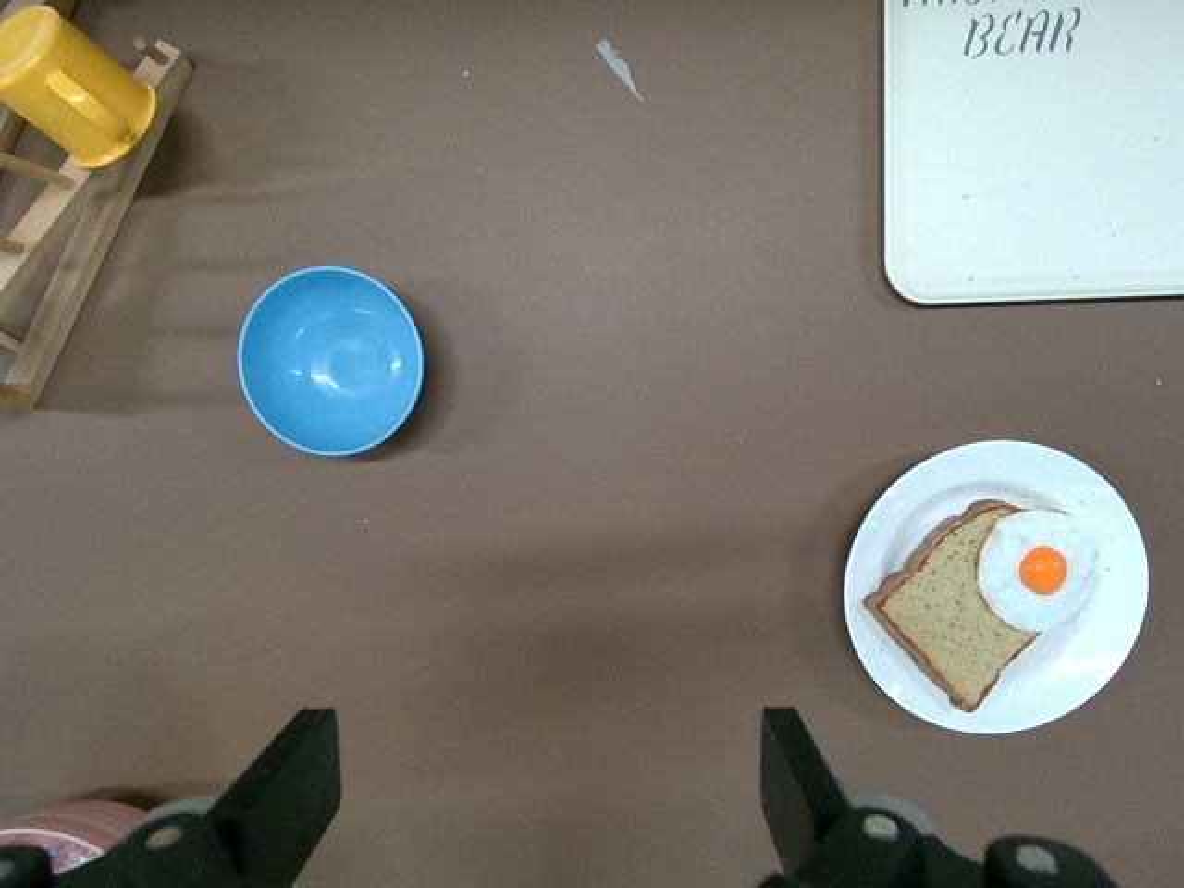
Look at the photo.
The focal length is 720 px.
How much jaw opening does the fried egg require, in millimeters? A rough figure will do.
82
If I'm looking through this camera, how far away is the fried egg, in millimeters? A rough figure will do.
518
